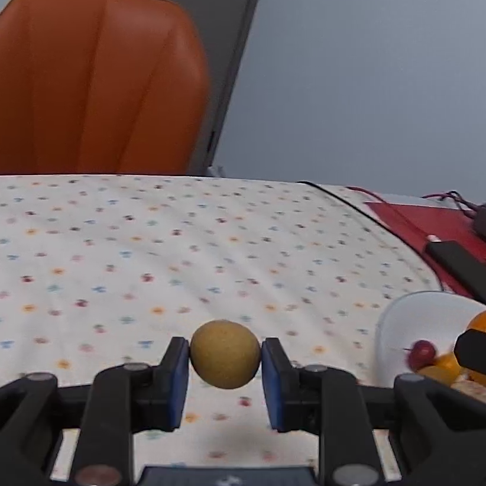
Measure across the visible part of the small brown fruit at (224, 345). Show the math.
Physical size ≈ 2.5 cm
Endpoints: (223, 389), (226, 320)
Size in the image = √((226 − 223)² + (389 − 320)²) = 69 px
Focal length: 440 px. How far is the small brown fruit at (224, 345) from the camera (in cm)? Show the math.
Distance from the camera = focal length × physical size ÷ size in the image = 440 × 2.5 ÷ 69 = 15.9 cm
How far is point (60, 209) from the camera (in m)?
0.378
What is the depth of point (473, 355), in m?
0.169
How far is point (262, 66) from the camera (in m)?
1.710
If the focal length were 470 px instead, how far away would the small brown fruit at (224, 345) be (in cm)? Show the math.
Distance from the camera = focal length × physical size ÷ size in the image = 470 × 2.5 ÷ 69 = 17.0 cm
